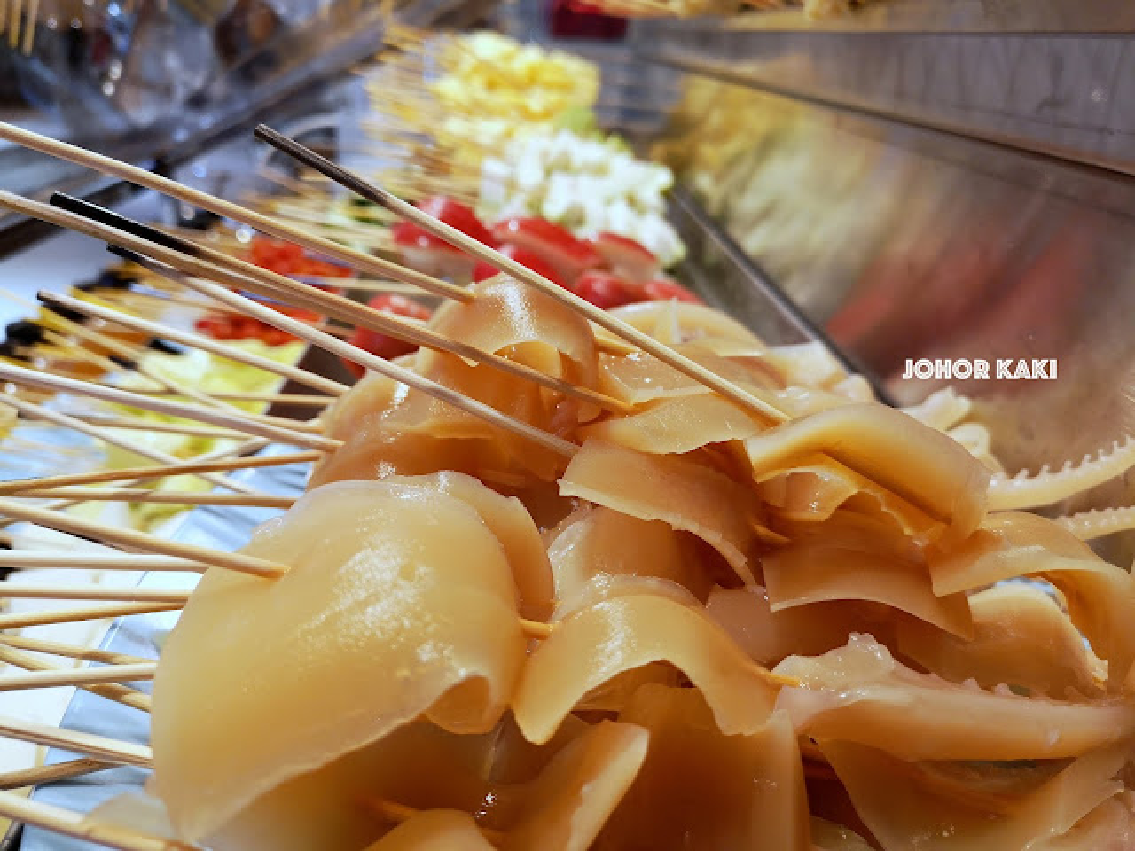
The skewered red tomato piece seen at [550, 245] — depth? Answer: About 52.9 centimetres.
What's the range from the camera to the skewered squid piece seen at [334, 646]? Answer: About 20.0 centimetres.
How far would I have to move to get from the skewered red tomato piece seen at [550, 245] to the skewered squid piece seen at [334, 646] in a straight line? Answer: About 34.8 centimetres.
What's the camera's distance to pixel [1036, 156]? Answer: About 35.3 centimetres.
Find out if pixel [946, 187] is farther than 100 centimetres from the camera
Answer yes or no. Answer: No.
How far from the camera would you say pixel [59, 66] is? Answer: About 65.1 centimetres.
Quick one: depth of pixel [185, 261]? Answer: About 21.6 centimetres.
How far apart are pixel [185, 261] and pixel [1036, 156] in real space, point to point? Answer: About 24.2 centimetres.
